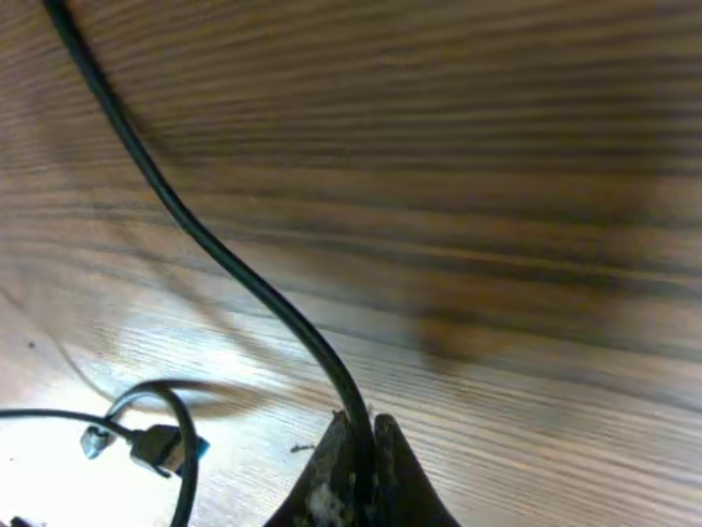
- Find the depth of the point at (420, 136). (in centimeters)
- Somewhere near 7.3 cm.
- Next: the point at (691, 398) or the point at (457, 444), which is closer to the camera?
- That would be the point at (691, 398).
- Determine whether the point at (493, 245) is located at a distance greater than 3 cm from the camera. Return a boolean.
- True
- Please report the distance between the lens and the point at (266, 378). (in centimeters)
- It's roughly 12.8 cm from the lens.
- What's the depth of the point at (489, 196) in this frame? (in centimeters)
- The camera is 7.1 cm from the point at (489, 196).
